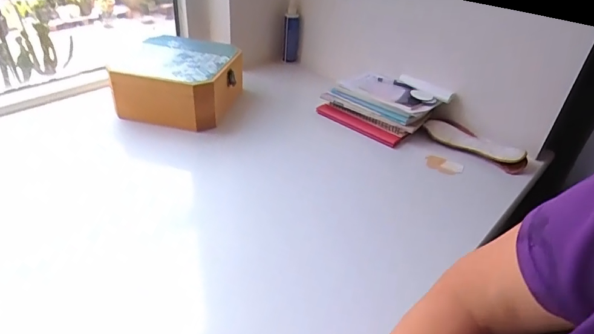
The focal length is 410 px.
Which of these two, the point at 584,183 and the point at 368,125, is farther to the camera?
the point at 368,125

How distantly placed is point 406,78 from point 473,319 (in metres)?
0.79

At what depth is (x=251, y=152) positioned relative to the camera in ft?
3.64

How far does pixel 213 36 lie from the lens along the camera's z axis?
3.816 ft

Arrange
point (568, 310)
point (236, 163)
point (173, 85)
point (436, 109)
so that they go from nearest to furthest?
point (568, 310) < point (173, 85) < point (436, 109) < point (236, 163)

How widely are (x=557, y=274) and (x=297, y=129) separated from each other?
791 mm

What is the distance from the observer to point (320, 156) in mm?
1090

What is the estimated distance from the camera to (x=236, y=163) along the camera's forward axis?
1.15 metres

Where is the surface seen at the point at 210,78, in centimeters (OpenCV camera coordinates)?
(-17.6, -18.0, 84.7)

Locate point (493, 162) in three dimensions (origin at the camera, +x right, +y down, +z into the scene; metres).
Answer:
(0.428, -0.010, 0.904)

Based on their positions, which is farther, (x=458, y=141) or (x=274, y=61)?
(x=274, y=61)

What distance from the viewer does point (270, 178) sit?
119.2cm

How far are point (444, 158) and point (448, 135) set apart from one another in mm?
103

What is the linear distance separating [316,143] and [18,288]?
37.79 inches

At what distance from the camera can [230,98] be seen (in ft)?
3.07

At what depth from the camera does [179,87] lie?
2.642ft

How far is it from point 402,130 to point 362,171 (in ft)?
0.68

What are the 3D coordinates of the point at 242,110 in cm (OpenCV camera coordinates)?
(-13.3, -13.7, 100.5)

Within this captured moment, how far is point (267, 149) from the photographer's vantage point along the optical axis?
1.10m

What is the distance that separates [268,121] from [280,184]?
250 millimetres

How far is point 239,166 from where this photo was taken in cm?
116.1

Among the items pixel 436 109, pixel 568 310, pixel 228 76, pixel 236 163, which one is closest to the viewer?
pixel 568 310

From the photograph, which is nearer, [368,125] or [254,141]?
[368,125]
